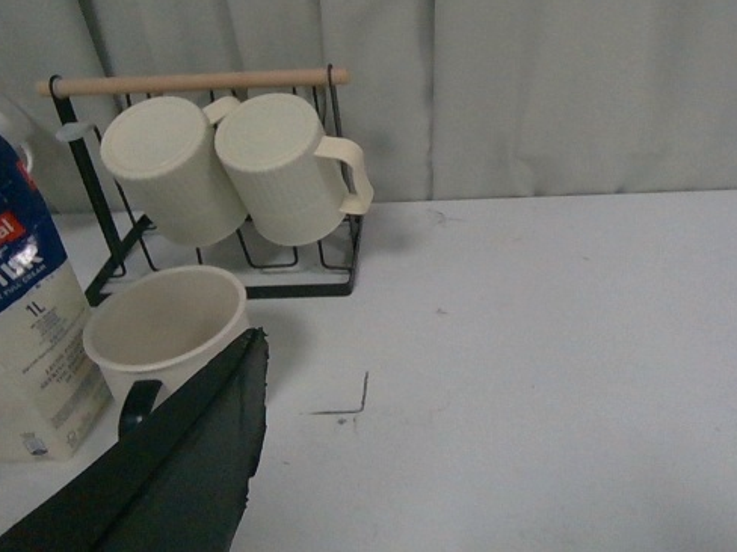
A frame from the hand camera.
1. Horizontally speaking, is the cup at (166,326) right of the tool tip?
No
2. Where's the milk at (8,303) relative to the claw, left or right?
Left
3. What is the projected distance from the fingertips to the cup at (166,326) along the approach direction? I need it in millimetres.
Roughly 237 millimetres
